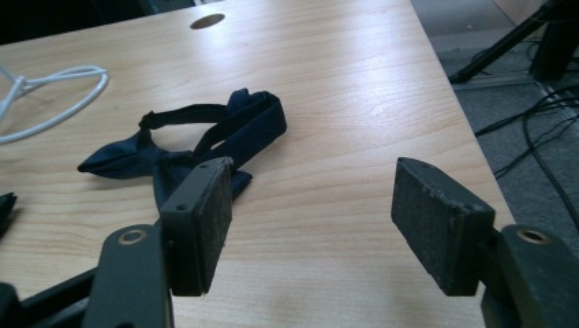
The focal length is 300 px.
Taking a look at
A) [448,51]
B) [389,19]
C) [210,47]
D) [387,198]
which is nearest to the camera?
[387,198]

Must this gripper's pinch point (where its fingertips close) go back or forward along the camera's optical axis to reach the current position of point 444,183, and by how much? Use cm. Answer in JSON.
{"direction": "back", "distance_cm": 3.4}

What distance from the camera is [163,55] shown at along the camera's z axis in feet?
1.132

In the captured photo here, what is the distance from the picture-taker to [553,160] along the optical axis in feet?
3.015

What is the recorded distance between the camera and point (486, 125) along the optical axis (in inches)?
42.95

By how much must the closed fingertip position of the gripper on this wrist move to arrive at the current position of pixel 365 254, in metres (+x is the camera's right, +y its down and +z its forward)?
(0.025, 0.033, 0.017)

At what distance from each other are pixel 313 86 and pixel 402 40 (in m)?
0.094

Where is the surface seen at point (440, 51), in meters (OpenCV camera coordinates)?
(0.785, -0.582, 1.528)

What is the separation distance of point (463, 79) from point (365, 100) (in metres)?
1.328

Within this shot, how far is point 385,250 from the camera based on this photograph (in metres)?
0.128

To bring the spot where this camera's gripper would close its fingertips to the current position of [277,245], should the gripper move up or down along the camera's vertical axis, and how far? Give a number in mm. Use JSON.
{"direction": "down", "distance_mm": 32}

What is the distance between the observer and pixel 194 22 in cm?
41.1

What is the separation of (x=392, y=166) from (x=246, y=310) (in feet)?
0.334

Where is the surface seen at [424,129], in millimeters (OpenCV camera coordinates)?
(79, -20, 174)

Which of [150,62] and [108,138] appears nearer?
[108,138]

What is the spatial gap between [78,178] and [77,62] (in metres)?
0.272

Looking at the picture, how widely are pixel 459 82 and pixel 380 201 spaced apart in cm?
139.4

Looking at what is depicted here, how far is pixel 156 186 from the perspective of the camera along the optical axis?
0.563ft

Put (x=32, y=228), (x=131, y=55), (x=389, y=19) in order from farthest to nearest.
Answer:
(x=131, y=55)
(x=389, y=19)
(x=32, y=228)

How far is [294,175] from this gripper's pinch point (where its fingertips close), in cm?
5.8

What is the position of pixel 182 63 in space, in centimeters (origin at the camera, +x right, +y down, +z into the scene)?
(-11.4, -10.7, 31.6)

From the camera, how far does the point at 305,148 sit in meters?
0.184

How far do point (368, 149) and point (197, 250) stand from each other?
0.126 metres

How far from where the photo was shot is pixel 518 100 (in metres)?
1.137

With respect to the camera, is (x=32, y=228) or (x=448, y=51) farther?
(x=448, y=51)

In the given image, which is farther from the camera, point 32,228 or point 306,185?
point 32,228

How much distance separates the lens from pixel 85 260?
159 mm
